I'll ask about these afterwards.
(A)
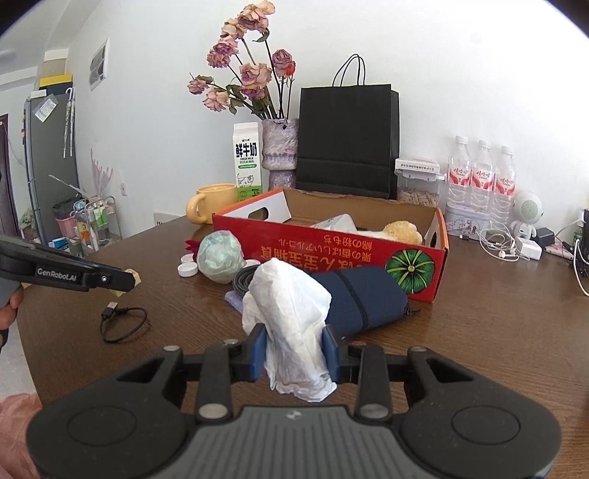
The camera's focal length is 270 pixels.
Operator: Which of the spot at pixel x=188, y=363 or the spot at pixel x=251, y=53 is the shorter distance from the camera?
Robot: The spot at pixel x=188, y=363
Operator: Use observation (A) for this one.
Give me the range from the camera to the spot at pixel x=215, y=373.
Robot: 7.3 cm
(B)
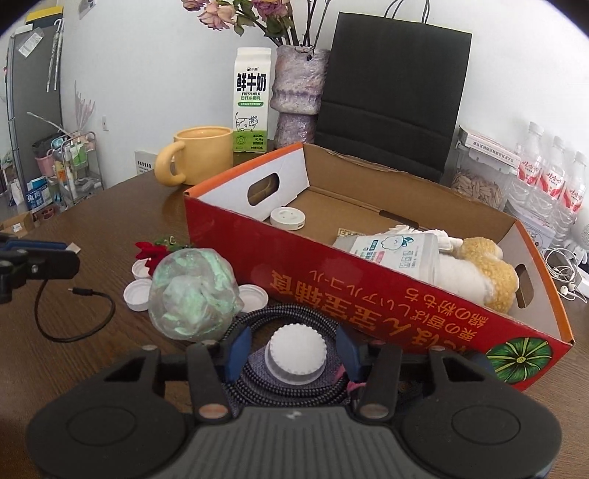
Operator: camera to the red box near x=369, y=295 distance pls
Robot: 17.1 cm
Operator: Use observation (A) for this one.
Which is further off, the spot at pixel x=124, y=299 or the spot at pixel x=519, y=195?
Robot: The spot at pixel x=519, y=195
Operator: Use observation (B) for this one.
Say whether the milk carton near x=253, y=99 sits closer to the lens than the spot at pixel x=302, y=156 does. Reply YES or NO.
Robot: NO
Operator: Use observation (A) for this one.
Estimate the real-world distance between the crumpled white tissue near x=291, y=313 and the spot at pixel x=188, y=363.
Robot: 5.4 cm
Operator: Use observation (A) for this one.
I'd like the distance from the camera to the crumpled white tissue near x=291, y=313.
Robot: 12.4 cm
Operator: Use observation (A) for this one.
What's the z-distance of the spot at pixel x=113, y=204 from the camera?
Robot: 154.6 cm
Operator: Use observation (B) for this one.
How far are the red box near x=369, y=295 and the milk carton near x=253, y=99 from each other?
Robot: 47.9 cm
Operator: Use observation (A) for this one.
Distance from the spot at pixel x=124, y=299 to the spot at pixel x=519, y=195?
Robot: 81.6 cm
